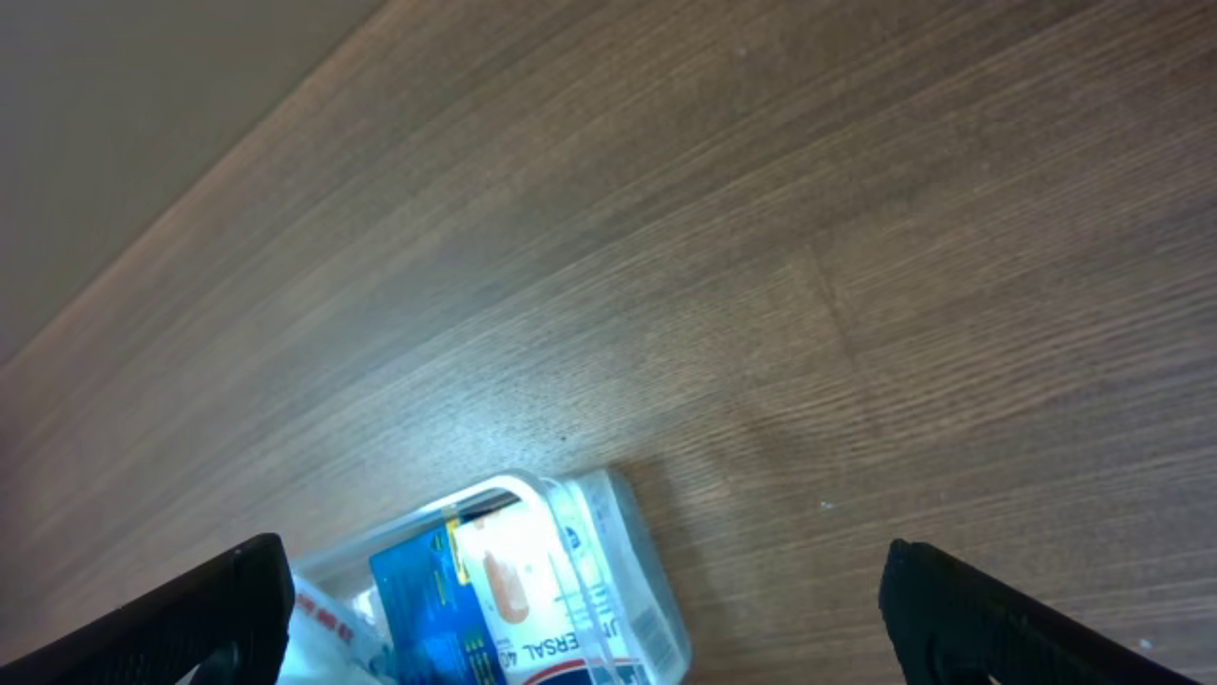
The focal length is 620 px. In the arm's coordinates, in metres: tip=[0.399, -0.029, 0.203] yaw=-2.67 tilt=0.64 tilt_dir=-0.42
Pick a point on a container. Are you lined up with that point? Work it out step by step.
Container: at (542, 539)
Spot straight below the gripper: (802, 439)
Error right in the picture: about -0.114 m
Error up in the picture: about -0.049 m
Picture right, in the arm's axes = (cos(yaw), sin(yaw)) = (cos(-2.67), sin(-2.67)) = (-0.891, -0.454)
Picture up, in the arm's axes = (-sin(yaw), cos(yaw)) = (0.454, -0.891)
Move = error right * picture right + error up * picture up = -0.114 * (-0.891, -0.454) + (-0.049) * (0.454, -0.891) = (0.079, 0.095) m
Goal = tip + move = (0.399, -0.029) + (0.079, 0.095) = (0.478, 0.066) m
Length of the move = sqrt(0.079^2 + 0.095^2) = 0.124 m
Lined up (within 0.02 m)? 0.124 >= 0.02, so no
